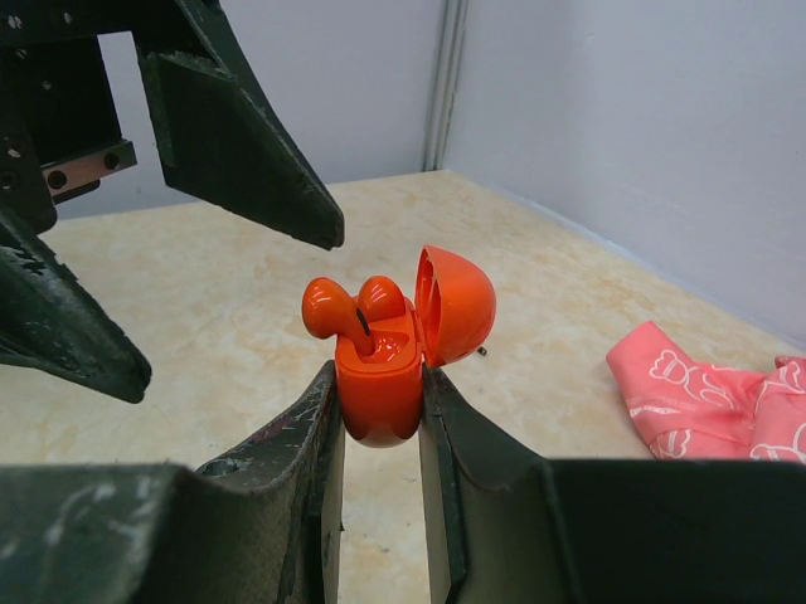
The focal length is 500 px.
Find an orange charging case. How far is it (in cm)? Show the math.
Location: (387, 332)
Endpoints: (336, 369), (496, 306)
Size in the image = sqrt((496 - 336)**2 + (369 - 306)**2) = 172 px
Physical size ~ 4.0 cm
Depth = focal length * physical size / size in the image = 500 * 4.0 / 172 = 11.6 cm
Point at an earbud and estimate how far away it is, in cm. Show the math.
Location: (331, 313)
Endpoints: (303, 300), (368, 326)
Size in the image = sqrt((368 - 303)**2 + (326 - 300)**2) = 70 px
Physical size ~ 1.7 cm
Depth = focal length * physical size / size in the image = 500 * 1.7 / 70 = 12.1 cm
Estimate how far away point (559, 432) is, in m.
0.389
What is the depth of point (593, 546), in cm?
3.2
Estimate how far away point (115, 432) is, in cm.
34.1
